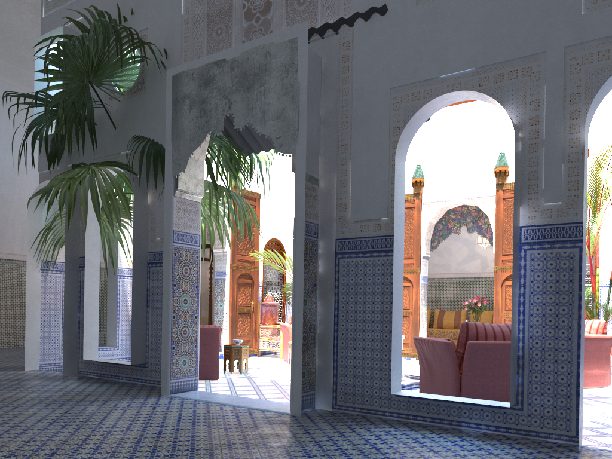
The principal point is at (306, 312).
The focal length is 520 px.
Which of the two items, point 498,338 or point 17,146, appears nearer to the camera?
point 498,338

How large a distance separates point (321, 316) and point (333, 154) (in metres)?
1.06

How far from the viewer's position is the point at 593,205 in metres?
5.69

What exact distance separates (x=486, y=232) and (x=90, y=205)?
5449mm

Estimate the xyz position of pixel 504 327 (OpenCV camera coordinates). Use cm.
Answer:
(137, 11, 360)

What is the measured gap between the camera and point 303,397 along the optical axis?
3333 mm

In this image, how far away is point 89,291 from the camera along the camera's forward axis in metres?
4.66

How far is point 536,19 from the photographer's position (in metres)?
2.71

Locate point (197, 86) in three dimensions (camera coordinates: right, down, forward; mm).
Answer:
(-761, -1584, 3671)

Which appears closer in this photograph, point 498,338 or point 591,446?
point 591,446

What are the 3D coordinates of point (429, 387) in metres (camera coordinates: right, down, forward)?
(0.92, 0.56, 3.91)

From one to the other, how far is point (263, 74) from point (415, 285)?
505 centimetres

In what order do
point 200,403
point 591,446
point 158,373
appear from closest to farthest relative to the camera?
point 591,446, point 200,403, point 158,373

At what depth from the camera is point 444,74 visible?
298cm

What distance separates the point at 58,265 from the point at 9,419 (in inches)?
116

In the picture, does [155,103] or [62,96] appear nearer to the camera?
[62,96]

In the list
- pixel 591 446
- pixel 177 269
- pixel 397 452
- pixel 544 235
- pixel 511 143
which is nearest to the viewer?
pixel 397 452

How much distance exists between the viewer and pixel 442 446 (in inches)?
99.4

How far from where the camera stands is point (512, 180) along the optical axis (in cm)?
718

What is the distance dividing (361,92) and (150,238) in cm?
212

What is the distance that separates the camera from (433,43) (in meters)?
3.01

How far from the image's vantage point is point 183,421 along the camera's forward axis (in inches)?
117

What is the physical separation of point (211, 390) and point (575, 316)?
3.12 metres
